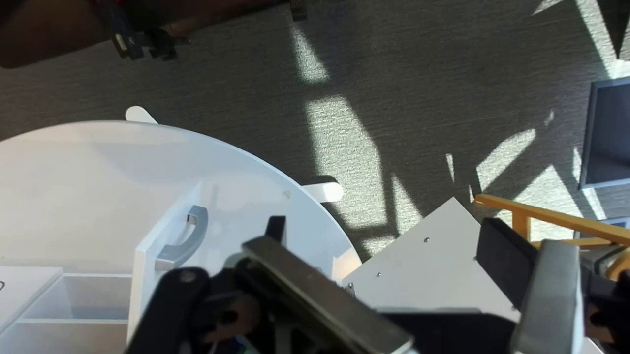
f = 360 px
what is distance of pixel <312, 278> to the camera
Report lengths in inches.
3.8
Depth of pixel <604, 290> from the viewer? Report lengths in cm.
11.3
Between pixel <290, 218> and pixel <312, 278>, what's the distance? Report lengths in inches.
23.8
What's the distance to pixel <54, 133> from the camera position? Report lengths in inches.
24.5
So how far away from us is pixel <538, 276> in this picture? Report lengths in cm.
10.4
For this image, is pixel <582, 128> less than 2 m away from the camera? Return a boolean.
true
